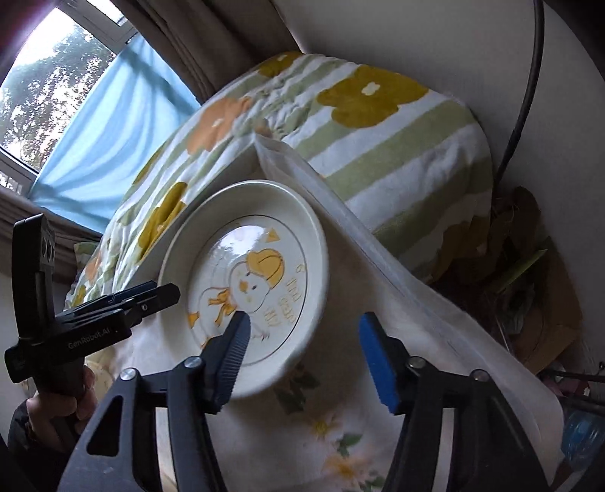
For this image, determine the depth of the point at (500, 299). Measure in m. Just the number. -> 0.593
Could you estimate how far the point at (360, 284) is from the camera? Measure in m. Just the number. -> 0.152
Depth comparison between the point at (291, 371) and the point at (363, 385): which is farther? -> point at (291, 371)
